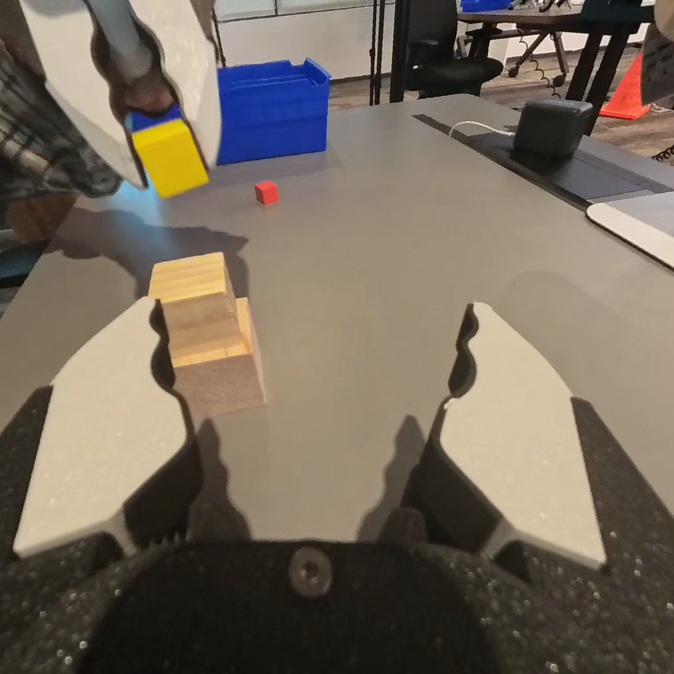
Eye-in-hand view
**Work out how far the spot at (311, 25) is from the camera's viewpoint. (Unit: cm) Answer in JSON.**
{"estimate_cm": 413.1}

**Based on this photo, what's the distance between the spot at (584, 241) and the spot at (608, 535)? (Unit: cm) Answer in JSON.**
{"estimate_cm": 37.4}

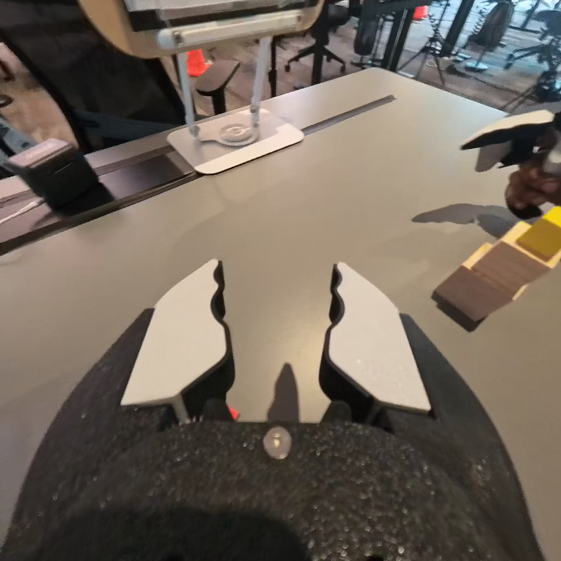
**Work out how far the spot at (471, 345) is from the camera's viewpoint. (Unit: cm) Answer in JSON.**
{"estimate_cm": 24.0}

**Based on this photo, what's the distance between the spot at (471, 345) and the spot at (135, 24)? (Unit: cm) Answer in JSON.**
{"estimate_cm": 49.0}

